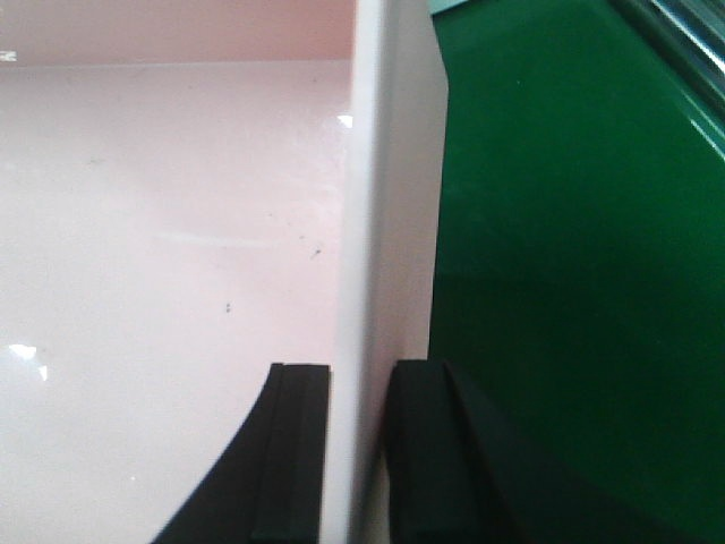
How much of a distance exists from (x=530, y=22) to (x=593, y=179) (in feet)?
0.406

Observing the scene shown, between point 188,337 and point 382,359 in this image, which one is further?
point 188,337

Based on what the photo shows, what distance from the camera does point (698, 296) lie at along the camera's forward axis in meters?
0.298

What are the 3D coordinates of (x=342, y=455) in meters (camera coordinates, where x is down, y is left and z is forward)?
(0.032, 0.003, 0.088)

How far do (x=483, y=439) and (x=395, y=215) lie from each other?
5.3 centimetres

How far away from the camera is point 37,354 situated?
0.720 ft

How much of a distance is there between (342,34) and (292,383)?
146 millimetres

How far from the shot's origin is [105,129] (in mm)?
210

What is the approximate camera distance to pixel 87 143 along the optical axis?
0.211m

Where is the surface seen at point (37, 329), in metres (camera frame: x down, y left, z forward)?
(0.029, 0.125, 0.218)

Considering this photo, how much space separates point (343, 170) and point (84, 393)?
0.130m

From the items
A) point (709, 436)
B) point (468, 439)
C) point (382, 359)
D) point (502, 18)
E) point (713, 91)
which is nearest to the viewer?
point (468, 439)

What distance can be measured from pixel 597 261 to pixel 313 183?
0.194m

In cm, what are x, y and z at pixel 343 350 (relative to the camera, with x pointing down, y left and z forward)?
(1.7, 0.3, 9.5)

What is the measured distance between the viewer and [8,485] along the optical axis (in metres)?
0.223

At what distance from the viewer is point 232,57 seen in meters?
0.204

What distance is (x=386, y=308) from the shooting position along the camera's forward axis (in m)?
0.114

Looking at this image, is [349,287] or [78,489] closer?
[349,287]

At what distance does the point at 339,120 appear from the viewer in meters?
0.216

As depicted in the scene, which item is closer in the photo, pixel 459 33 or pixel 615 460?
pixel 615 460

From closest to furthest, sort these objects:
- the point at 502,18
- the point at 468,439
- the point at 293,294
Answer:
the point at 468,439, the point at 293,294, the point at 502,18

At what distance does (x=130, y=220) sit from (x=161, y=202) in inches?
0.52

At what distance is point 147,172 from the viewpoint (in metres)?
0.206
